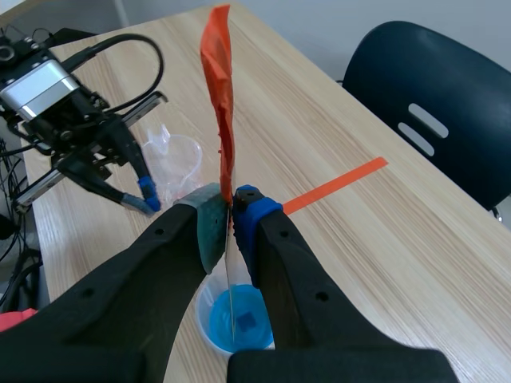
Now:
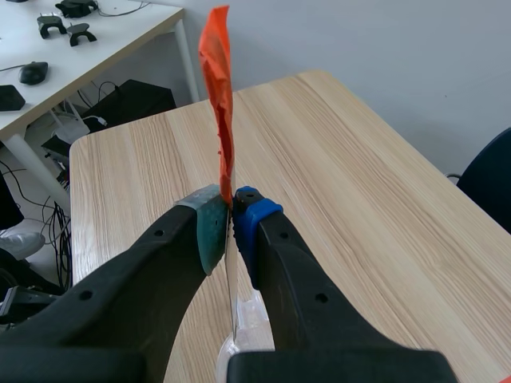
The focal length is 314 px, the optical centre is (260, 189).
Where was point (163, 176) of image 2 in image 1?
[95, 82]
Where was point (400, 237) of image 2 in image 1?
[282, 108]
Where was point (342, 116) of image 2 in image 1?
[247, 33]
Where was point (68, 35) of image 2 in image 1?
out of view
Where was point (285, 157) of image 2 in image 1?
[198, 63]
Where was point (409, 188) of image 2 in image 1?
[293, 78]
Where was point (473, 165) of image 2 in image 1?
[348, 66]
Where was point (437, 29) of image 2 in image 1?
out of view
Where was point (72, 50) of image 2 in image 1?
out of view
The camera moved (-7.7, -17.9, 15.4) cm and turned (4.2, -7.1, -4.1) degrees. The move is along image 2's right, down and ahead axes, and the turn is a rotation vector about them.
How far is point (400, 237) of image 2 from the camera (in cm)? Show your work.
Same point in image 1: (282, 108)
Lens distortion: small
Without the rotation = (282, 108) rotated by (-4.2, 7.1, 4.1) degrees = (326, 134)
Shift in y = 134 - 237 = -103 px
Pixels from centre = 134 - 189 = -55 px
Depth = (focal length * move down - pixels from centre * move ahead) / shift = (314 * (-17.9) - (-55) * 15.4) / (-103) = (-5620.6 - (-847)) / (-103) = -4773.6 / (-103) = 46.3 cm
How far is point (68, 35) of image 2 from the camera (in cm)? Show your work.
Same point in image 1: out of view, so can't triangulate
Depth ≈ 98.3 cm
